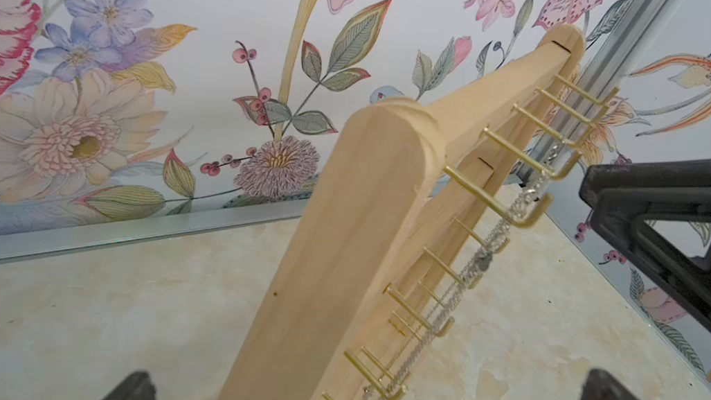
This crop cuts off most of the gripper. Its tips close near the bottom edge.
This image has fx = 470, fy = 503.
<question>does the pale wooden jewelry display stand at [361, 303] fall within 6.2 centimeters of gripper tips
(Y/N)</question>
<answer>Y</answer>
